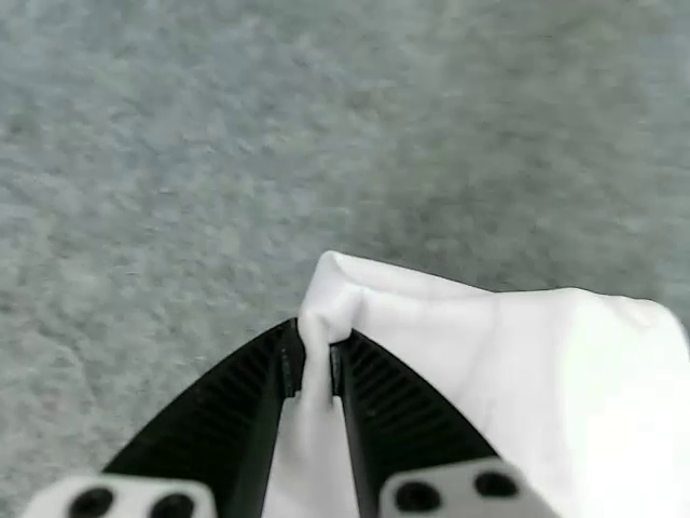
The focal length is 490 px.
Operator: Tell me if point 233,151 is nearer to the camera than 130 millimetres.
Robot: nope
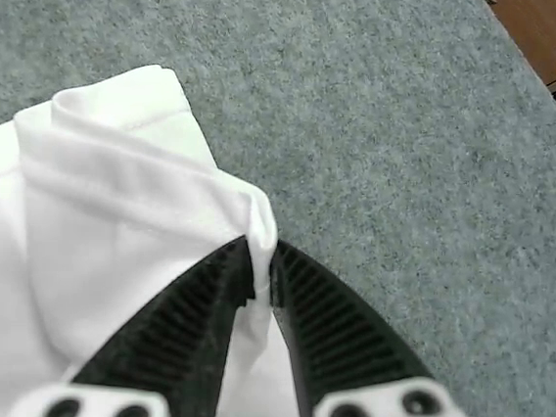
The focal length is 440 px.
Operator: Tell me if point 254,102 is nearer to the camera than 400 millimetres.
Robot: yep
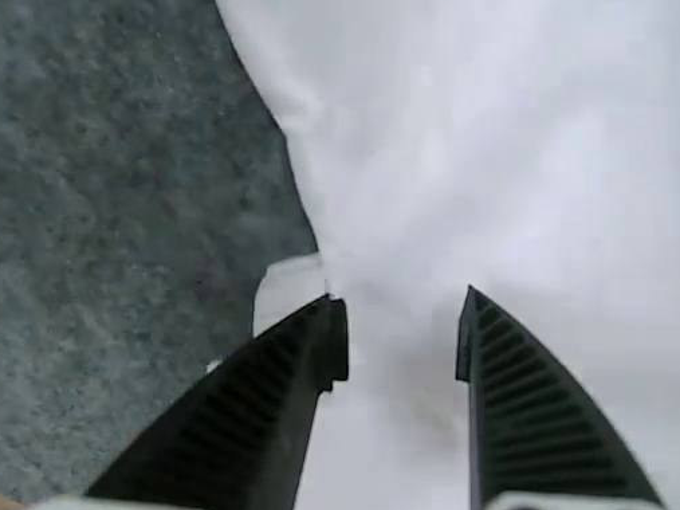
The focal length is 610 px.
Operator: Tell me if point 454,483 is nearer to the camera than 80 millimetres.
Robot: nope
